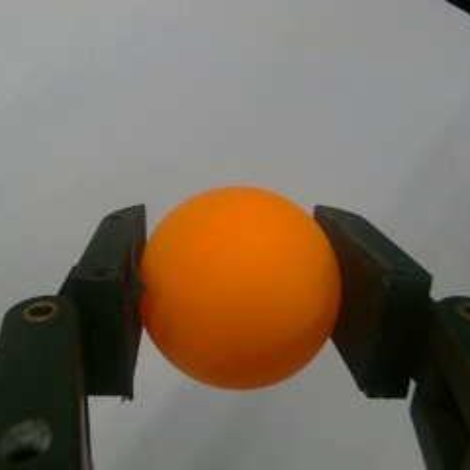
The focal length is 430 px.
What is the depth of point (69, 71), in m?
0.26
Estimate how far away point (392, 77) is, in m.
0.29
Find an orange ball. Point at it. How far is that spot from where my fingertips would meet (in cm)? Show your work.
Where the fingertips would meet: at (222, 263), depth ≈ 11.4 cm
Orange ball: at (239, 269), depth ≈ 8.0 cm
Forward = object depth − fingertip depth = 8.0 − 11.4 = -3.4 cm
Right of the fingertips ≈ 0.1 cm
Down from the fingertips ≈ -0.1 cm
Straight-line distance = √(forward² + right² + down²) = √((-3.4)² + 0.1² + (-0.1)²) = 3.4 cm
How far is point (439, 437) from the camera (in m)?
0.07
